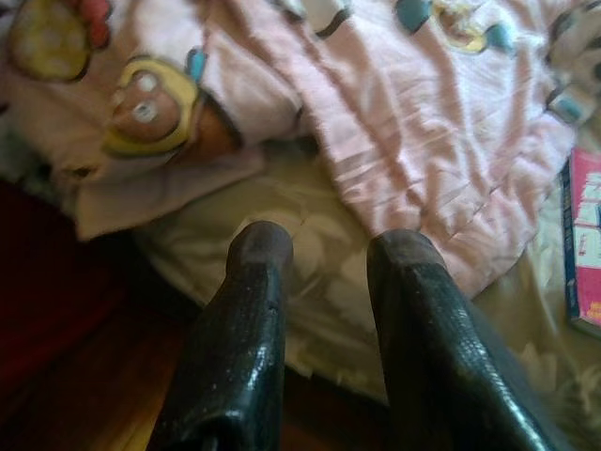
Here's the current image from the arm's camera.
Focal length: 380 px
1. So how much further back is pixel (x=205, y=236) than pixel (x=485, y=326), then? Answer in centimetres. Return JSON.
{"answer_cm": 29.1}
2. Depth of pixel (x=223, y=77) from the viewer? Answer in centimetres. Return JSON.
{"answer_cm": 27.9}
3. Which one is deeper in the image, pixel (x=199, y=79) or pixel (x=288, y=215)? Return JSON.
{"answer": "pixel (x=288, y=215)"}
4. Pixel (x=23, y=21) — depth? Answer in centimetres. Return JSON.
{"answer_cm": 28.2}
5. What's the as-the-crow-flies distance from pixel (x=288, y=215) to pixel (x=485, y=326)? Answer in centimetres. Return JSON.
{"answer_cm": 27.0}
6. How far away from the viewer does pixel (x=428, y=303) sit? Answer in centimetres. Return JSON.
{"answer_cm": 6.5}
